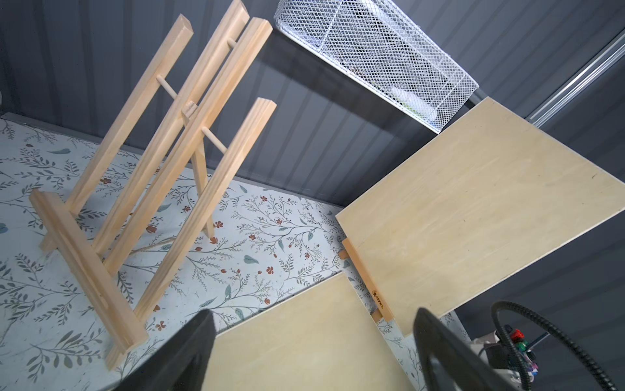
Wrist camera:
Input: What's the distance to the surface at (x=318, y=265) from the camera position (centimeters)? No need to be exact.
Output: I'd estimate 53 centimeters.
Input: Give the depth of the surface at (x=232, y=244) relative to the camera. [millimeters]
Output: 451 millimeters from the camera.
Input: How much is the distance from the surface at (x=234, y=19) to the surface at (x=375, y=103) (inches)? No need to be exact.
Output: ~16 inches
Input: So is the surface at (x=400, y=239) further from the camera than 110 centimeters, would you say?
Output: No
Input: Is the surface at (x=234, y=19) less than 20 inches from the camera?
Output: Yes
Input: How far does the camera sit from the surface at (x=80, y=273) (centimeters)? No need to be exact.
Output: 24 centimeters from the camera.
